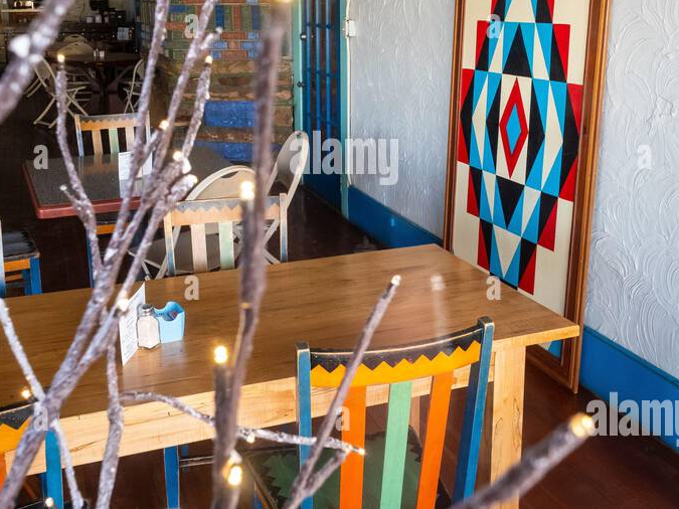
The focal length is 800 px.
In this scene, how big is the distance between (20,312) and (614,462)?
2.11 meters

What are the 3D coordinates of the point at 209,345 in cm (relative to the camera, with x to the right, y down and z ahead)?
(-33, 23, 205)

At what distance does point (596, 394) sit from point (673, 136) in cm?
115

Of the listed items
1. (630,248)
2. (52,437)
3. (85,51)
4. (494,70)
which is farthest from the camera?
(85,51)

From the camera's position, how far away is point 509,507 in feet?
7.49

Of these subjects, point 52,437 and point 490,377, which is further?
point 490,377

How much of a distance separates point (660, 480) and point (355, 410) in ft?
5.54

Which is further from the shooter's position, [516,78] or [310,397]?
[516,78]

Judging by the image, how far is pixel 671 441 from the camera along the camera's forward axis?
3.02 m

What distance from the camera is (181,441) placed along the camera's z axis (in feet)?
6.24

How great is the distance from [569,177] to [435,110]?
131 centimetres

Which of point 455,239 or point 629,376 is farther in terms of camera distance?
point 455,239

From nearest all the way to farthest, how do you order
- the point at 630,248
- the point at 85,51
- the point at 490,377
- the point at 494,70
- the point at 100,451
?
the point at 100,451 → the point at 490,377 → the point at 630,248 → the point at 494,70 → the point at 85,51

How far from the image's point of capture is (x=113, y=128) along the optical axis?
4227mm

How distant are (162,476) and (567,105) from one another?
2.18 m

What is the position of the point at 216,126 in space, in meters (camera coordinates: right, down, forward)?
(-1.04, -1.09, 6.71)

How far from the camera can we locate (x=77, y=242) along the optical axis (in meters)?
5.31

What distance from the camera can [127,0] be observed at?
56.5 feet

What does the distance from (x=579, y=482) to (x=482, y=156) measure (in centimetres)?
171

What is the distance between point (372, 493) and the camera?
6.74 ft

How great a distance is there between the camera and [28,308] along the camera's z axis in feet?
7.37

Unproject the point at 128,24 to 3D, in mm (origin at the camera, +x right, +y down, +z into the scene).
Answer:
(-3925, -4276, 14644)

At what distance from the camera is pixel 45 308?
2245 millimetres
